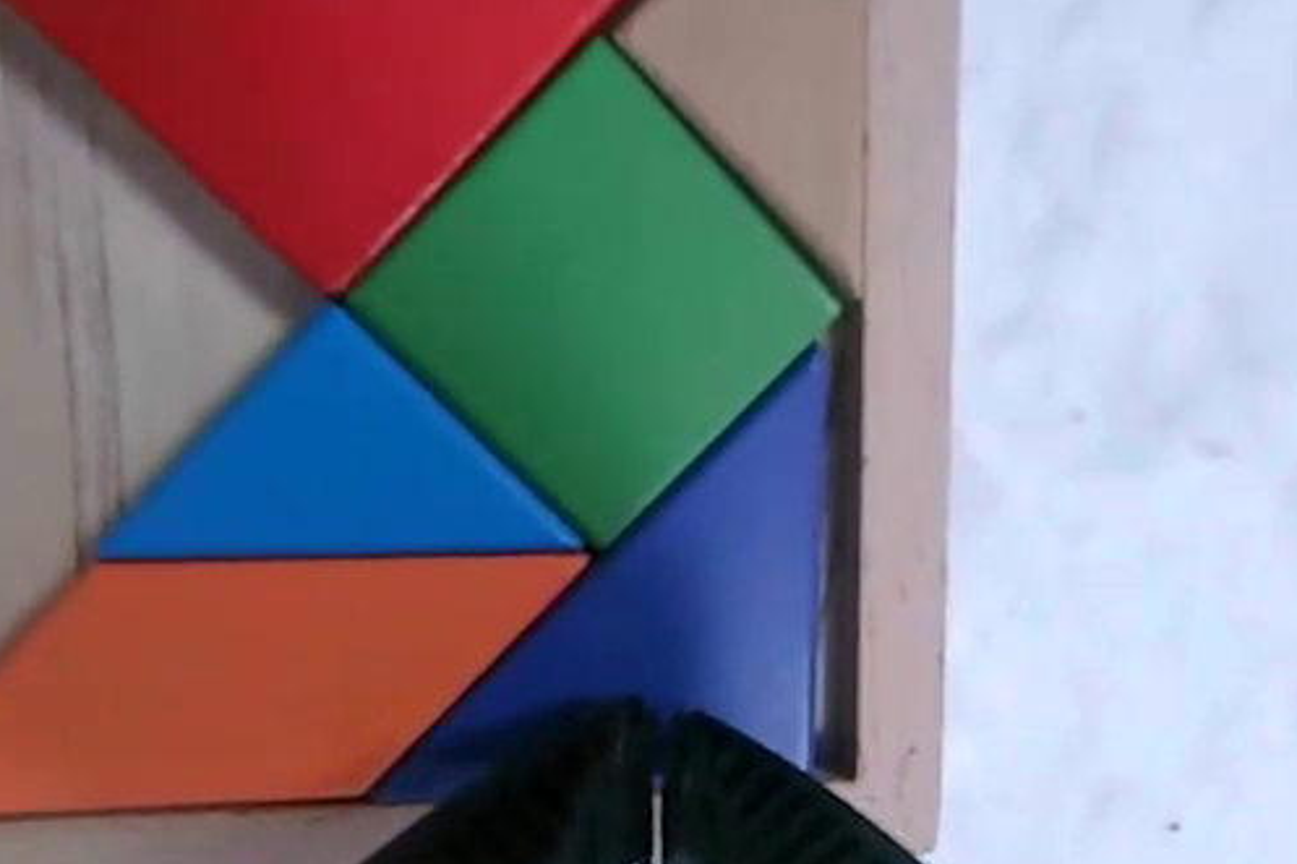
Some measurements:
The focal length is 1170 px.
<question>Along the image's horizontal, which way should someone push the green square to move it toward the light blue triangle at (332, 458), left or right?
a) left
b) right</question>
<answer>a) left</answer>
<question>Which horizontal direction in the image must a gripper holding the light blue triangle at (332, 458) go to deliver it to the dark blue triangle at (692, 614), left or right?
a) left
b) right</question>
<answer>b) right</answer>
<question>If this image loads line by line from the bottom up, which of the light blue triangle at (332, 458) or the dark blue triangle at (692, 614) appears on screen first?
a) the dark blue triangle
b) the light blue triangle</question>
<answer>a) the dark blue triangle</answer>
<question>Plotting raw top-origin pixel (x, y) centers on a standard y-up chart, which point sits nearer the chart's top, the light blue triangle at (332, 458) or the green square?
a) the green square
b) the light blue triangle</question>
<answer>b) the light blue triangle</answer>
